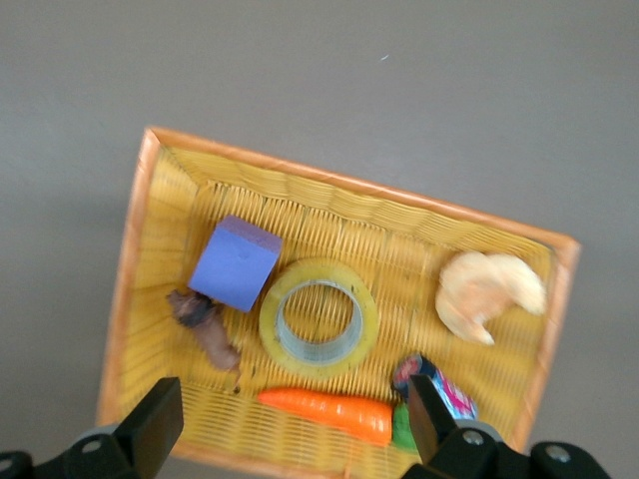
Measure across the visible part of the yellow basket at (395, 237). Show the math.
Actual size ≈ 39.8 cm
Edge pixels: (118, 278), (542, 388)
Size in pixels = sqrt((542 - 118)^2 + (388 - 278)^2) = 438 px
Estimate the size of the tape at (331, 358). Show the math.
Actual size ≈ 11.4 cm
Edge pixels: (285, 366), (354, 273)
Size in pixels = sqrt((354 - 285)^2 + (366 - 273)^2) = 116 px
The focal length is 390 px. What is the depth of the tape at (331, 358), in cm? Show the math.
Distance = focal length * actual size / size in pixels = 390 * 11.4 / 116 = 38.3 cm
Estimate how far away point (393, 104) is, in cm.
39.0
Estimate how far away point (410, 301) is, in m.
0.407
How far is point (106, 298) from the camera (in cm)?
40.5
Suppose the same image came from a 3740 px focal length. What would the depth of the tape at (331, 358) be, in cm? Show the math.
Distance = focal length * actual size / size in pixels = 3740 * 11.4 / 116 = 367.6 cm
